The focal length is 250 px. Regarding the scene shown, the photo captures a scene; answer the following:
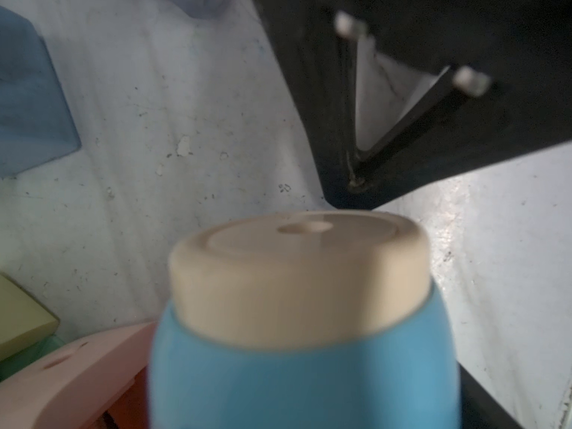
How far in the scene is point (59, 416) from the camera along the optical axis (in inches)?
3.24

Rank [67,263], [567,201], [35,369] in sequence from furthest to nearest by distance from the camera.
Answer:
1. [67,263]
2. [35,369]
3. [567,201]

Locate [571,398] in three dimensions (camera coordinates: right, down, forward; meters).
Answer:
(0.126, 0.077, 0.093)

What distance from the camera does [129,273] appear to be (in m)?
0.131

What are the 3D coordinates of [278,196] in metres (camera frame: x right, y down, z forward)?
(-0.002, -0.007, 0.109)

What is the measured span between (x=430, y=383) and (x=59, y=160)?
0.168 m

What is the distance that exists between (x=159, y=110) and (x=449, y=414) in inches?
5.67

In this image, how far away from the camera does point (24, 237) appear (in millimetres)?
140

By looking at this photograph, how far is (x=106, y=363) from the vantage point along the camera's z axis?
0.101 metres

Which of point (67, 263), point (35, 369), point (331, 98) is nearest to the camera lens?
point (331, 98)

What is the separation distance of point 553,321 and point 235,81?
0.162 metres

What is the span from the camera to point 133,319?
5.31 inches

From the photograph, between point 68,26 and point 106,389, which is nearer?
point 106,389

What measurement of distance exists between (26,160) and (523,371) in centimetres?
22.8

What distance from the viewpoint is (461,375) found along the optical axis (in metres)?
0.070

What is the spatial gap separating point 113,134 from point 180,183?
3.5cm

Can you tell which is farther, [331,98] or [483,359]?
[483,359]

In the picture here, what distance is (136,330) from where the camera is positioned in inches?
4.75

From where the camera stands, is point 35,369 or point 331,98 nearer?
point 331,98

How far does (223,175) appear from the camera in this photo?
11.3cm

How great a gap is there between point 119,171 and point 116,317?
0.067 m

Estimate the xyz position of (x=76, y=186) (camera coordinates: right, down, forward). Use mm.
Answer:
(-92, -12, 130)

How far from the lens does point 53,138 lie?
11.5 centimetres
